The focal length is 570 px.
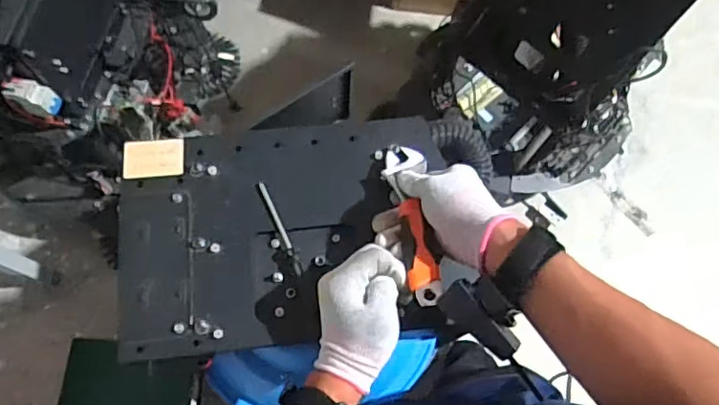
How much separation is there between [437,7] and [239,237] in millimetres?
1235

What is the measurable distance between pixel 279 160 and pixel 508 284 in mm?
269

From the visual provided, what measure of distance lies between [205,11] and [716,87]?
4.970 feet

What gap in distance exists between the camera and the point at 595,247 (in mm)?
1616

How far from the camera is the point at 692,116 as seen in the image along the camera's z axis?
67.42 inches

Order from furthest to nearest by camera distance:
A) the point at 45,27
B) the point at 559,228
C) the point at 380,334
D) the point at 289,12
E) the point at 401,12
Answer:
the point at 289,12 → the point at 401,12 → the point at 559,228 → the point at 45,27 → the point at 380,334

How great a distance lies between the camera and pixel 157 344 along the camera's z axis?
1.724ft

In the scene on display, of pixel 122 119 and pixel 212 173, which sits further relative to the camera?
pixel 122 119

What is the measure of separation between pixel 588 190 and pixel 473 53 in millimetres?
617

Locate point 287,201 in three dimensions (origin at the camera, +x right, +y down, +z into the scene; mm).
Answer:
(-74, -1, 579)

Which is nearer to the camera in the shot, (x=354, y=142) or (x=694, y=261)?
(x=354, y=142)

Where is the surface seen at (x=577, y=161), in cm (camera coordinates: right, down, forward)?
(52.5, -9.8, 136.7)

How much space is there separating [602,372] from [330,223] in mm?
287

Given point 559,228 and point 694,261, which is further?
point 694,261

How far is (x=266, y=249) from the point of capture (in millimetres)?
565

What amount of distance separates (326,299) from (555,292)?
0.612 ft

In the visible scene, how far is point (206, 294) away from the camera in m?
0.546

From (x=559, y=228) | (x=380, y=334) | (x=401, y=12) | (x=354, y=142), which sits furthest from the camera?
(x=401, y=12)

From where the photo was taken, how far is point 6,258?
1.275 m

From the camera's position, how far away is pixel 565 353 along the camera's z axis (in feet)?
1.354

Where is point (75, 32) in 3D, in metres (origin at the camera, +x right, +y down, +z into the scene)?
(-0.524, -0.313, 1.044)

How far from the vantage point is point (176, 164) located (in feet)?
1.921

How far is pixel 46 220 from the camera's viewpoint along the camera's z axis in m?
1.515
